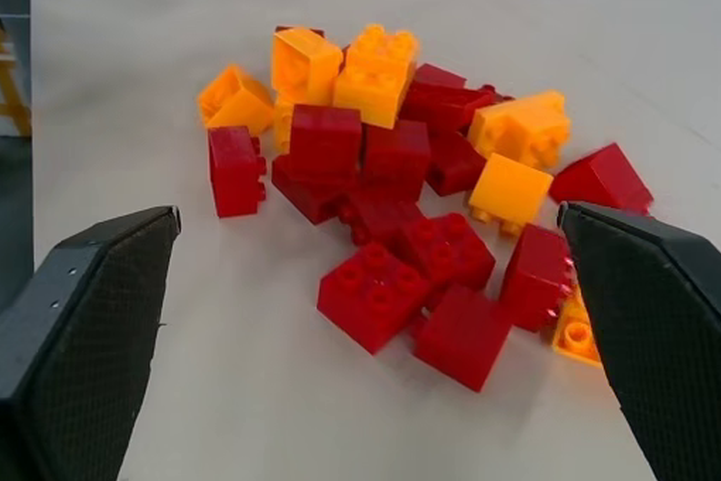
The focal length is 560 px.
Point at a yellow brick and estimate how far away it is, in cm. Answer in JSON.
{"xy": [233, 101], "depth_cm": 29.7}
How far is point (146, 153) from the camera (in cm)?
29.4
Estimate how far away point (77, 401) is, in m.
0.063
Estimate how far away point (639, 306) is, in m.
0.077
